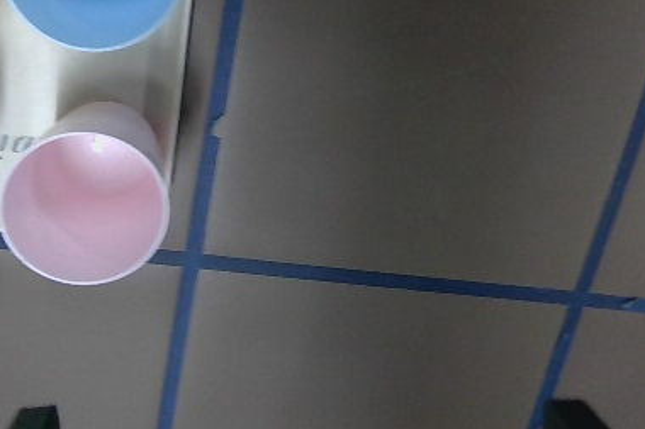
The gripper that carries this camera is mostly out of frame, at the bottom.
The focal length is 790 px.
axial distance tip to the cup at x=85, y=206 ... 25 centimeters.
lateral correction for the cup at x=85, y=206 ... Left.
